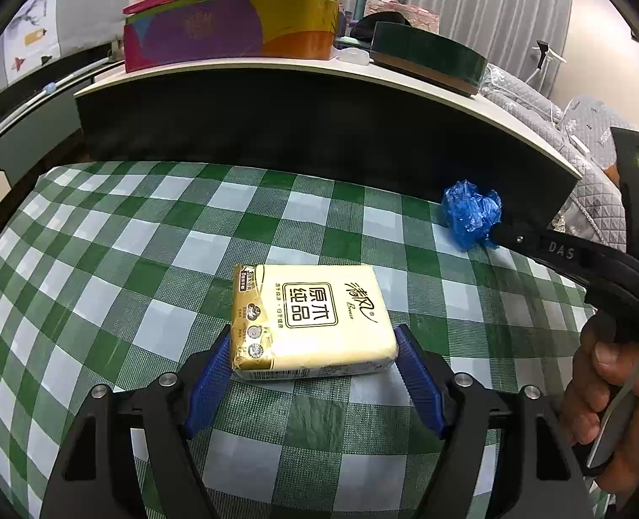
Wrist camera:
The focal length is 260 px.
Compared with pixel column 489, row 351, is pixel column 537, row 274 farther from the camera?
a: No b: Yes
b: Yes
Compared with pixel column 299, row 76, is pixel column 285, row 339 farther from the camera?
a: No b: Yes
a: No
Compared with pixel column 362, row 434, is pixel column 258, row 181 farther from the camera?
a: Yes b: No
a: Yes
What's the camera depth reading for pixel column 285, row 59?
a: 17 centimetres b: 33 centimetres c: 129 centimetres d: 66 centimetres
a: 17 centimetres
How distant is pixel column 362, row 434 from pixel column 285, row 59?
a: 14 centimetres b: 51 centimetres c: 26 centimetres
c: 26 centimetres
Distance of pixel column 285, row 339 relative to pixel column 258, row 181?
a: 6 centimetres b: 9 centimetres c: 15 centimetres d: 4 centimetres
c: 15 centimetres
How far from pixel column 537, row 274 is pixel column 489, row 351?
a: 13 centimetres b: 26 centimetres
a: 13 centimetres
